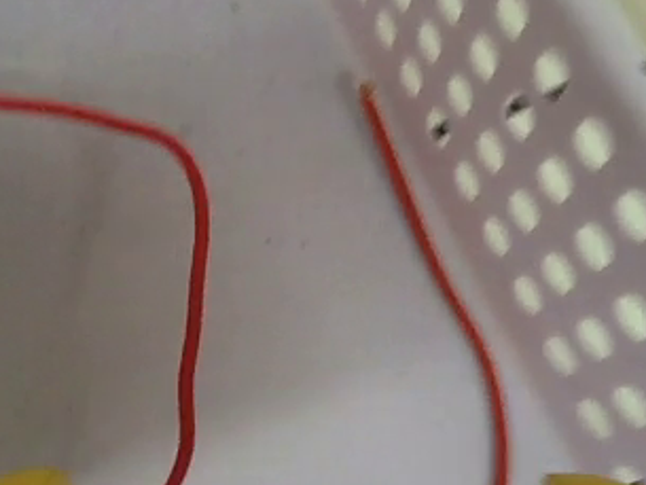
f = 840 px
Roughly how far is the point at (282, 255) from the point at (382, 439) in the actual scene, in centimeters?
Approx. 4.9cm
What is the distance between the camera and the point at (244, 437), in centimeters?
Approx. 18.7cm
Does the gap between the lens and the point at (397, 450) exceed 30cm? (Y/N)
N
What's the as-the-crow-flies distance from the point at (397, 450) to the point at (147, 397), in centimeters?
Approx. 5.7cm
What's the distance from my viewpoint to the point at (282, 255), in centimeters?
Approx. 20.2cm
